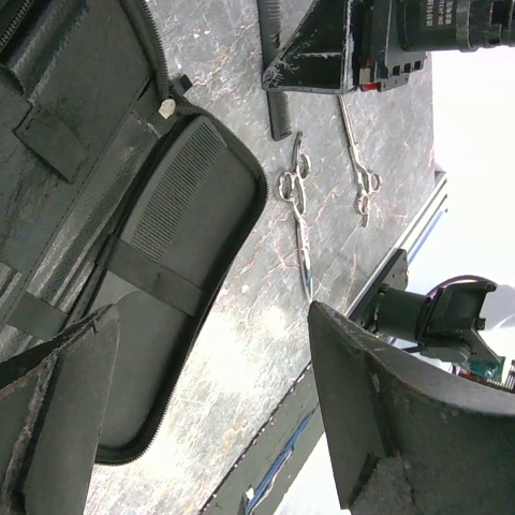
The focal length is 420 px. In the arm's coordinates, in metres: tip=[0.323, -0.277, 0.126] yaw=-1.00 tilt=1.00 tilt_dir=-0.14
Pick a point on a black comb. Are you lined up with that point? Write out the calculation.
Black comb: pixel (269, 47)
Where the gripper would land, going straight down: (68, 268)
Gap right in the picture ≈ 0.176 m
Gap up in the picture ≈ 0.146 m
Picture right, in the arm's axes = (cos(yaw), sin(yaw)) = (cos(-1.00), sin(-1.00)) = (0.540, -0.841)
Picture up, in the arm's axes = (-sin(yaw), cos(yaw)) = (0.841, 0.540)
Move = gap right * picture right + gap up * picture up = 0.176 * (0.540, -0.841) + 0.146 * (0.841, 0.540) = (0.218, -0.069) m
New position = tip + move = (0.323, -0.277) + (0.218, -0.069) = (0.541, -0.346) m
Distance to move = sqrt(0.218^2 + (-0.069)^2) = 0.229 m
Lined up (within 0.02 m)? 0.229 >= 0.02, so no
